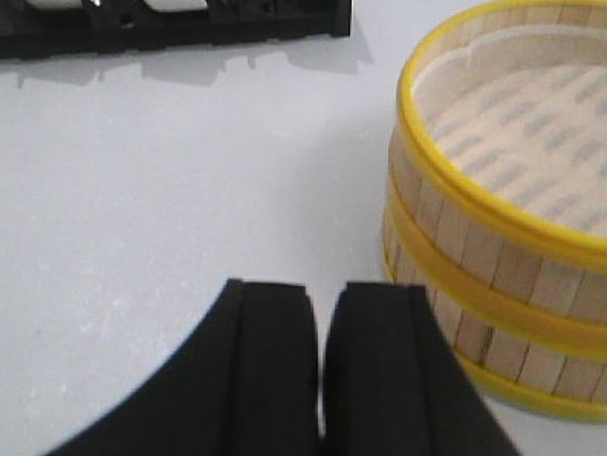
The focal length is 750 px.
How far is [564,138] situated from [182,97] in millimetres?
301

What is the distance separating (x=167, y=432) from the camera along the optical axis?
79mm

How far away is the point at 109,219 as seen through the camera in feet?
1.627

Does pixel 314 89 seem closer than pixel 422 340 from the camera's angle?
No

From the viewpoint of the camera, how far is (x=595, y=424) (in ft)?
1.292

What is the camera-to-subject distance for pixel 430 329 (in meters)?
0.102

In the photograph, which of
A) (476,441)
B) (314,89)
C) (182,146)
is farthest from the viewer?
(314,89)

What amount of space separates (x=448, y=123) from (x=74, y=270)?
242 millimetres

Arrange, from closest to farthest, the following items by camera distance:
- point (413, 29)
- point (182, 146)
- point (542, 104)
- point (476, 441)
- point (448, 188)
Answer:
point (476, 441) → point (448, 188) → point (542, 104) → point (182, 146) → point (413, 29)

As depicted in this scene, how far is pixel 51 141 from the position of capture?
549 mm

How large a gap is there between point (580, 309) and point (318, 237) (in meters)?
0.189

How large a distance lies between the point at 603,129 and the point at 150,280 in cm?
27.9

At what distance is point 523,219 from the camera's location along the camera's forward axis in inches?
12.45

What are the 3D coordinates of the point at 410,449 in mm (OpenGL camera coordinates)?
(11, -23, -81)

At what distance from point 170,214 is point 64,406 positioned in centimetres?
14.3

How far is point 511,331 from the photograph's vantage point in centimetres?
36.4

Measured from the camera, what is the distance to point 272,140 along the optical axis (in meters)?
0.550

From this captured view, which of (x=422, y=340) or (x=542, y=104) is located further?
(x=542, y=104)

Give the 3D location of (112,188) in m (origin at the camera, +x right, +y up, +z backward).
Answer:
(-0.130, 0.027, -0.516)

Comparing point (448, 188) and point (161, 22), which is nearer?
point (448, 188)

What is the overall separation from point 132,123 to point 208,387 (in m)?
0.499

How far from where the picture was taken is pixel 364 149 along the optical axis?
1.778 ft

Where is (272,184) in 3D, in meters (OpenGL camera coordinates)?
(-0.021, 0.030, -0.518)
